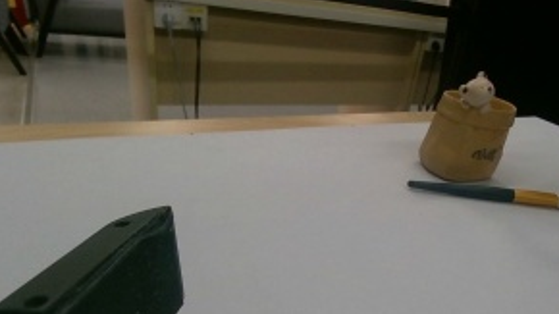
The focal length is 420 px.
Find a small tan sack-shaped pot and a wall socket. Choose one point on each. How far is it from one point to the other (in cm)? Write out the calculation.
Small tan sack-shaped pot: at (463, 143), depth ≈ 40.5 cm
Wall socket: at (180, 12), depth ≈ 143.4 cm
Offset across the image ≈ 92.7 cm
Depth offset = 143.4 - 40.5 = 102.9 cm
Total distance = √(offset across the image² + depth offset²) = √(92.7² + 102.9²) = 138.5 cm
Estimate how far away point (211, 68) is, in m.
1.572
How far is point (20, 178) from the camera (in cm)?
30.1
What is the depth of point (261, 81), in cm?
169.3
